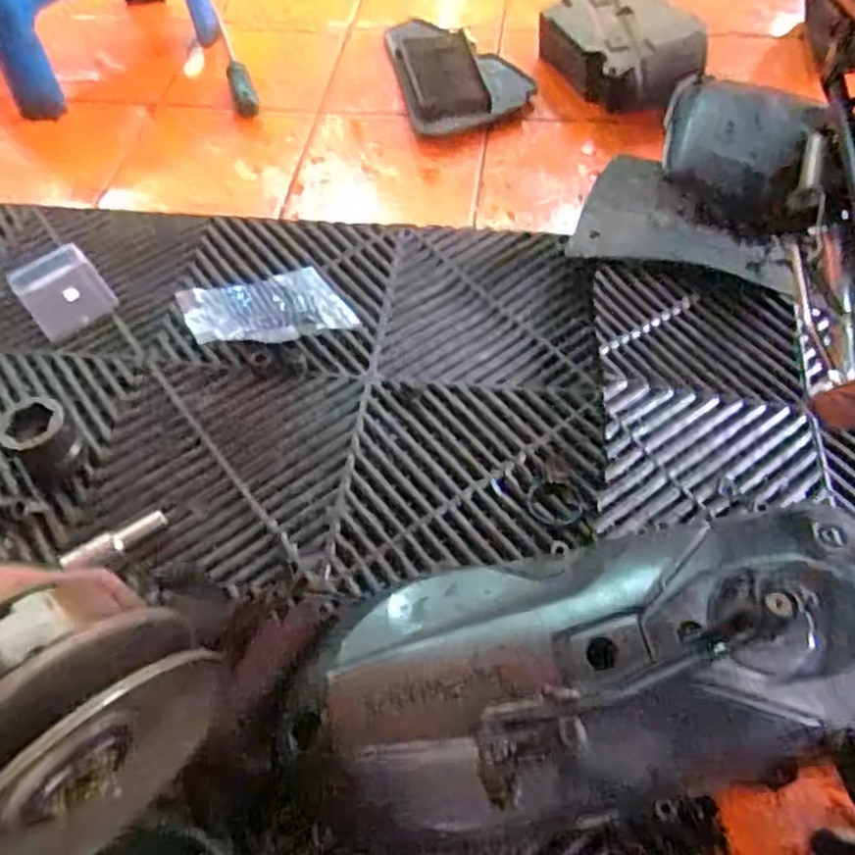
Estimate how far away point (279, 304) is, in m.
0.663
